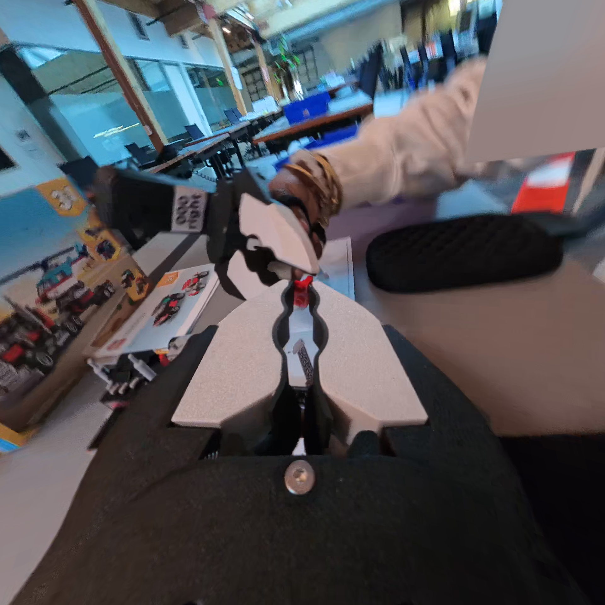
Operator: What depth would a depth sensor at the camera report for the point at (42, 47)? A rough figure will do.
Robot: 345 cm
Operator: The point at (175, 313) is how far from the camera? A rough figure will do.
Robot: 36 cm
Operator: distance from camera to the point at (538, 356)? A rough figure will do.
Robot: 19 cm
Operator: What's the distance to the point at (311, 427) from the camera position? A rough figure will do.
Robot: 19 cm
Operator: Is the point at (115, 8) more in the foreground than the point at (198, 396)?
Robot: No
